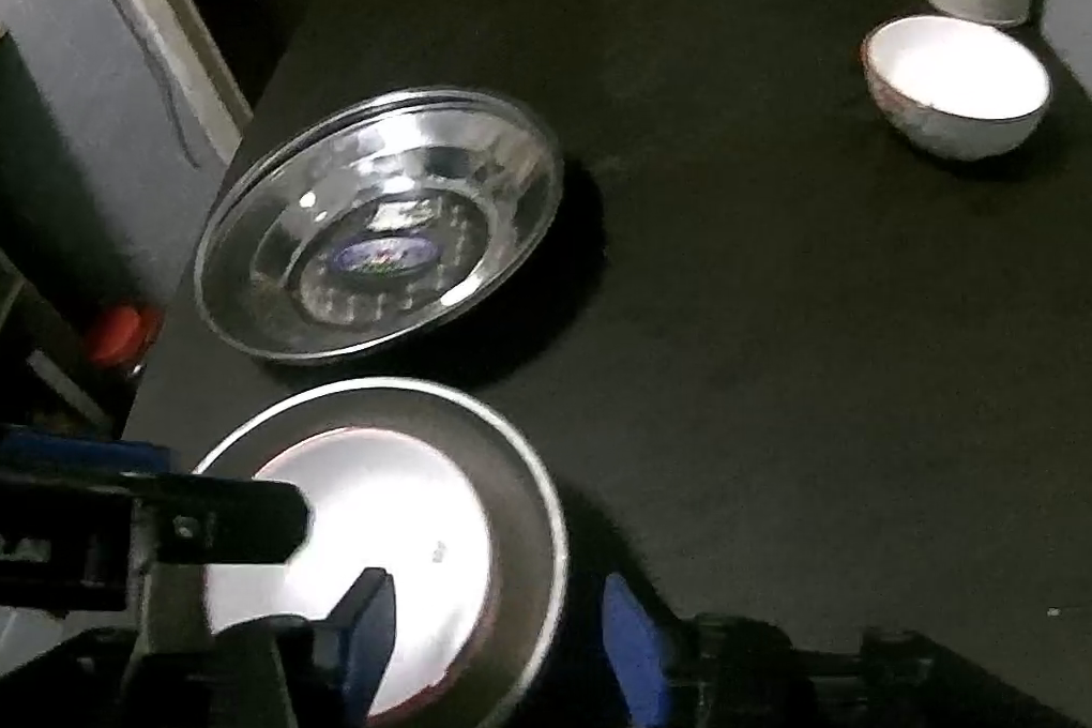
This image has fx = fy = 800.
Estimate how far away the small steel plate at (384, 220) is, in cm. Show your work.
Physical size ~ 16.3 cm
Edges: (197, 295), (557, 147)
Apparent size = sqrt((557 - 197)**2 + (295 - 147)**2) = 389 px
Depth = focal length * physical size / apparent size = 800 * 16.3 / 389 = 33.5 cm
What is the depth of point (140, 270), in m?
1.281
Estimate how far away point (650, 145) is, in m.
0.349
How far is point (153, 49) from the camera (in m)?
0.934
